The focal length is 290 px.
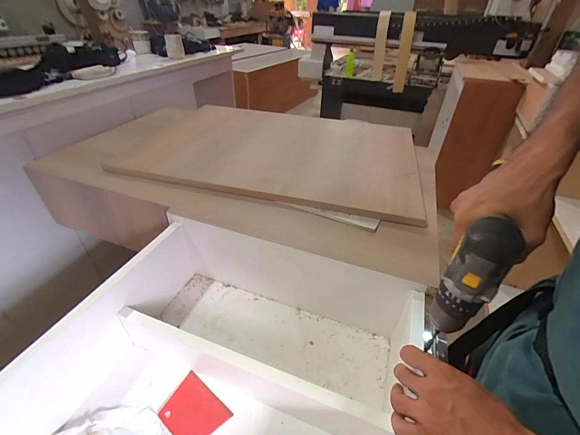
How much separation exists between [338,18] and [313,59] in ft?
1.159

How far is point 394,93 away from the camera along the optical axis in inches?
90.46

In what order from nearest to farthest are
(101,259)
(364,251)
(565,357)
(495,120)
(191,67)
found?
(565,357) → (364,251) → (101,259) → (191,67) → (495,120)

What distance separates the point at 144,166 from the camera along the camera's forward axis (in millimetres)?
739

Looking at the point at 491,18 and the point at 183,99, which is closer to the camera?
the point at 183,99

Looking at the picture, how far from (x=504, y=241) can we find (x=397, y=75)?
234.4cm

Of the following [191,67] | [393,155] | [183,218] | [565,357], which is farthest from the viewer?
[191,67]

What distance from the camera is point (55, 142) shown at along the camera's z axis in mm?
895

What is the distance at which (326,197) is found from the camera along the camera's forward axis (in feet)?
2.137

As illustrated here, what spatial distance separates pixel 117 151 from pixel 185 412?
67.0 centimetres

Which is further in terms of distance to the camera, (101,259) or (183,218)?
(101,259)

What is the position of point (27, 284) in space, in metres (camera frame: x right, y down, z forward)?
(-0.846, 0.216, 0.929)

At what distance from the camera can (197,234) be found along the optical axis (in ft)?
2.110

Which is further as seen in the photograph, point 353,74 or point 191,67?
point 353,74

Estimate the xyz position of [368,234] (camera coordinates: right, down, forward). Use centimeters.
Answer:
(16.1, 3.5, 58.8)

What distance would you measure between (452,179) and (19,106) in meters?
1.950

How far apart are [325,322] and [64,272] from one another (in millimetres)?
957

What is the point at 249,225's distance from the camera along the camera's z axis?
60.0cm

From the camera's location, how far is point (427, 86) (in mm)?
2236

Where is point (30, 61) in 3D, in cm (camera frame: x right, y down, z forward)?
(-172.3, -103.3, 191.2)

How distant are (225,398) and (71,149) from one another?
76.2 cm

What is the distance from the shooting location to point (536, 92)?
1275mm

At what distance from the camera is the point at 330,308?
61.3 centimetres
